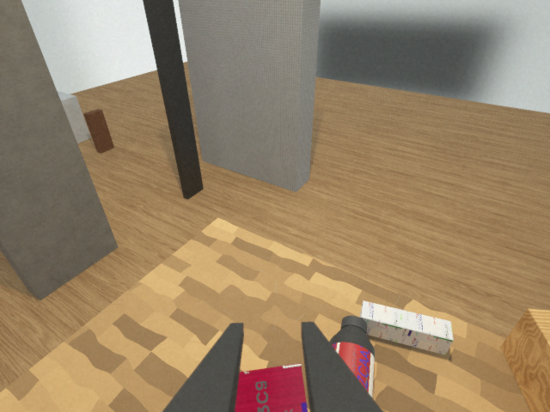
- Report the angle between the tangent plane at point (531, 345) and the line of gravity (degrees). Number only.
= 0
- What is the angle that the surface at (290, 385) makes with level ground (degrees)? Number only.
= 31
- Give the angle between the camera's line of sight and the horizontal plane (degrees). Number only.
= 36
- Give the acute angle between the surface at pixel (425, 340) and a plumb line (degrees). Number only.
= 0
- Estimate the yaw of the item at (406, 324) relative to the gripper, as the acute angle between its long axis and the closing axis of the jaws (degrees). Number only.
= 18
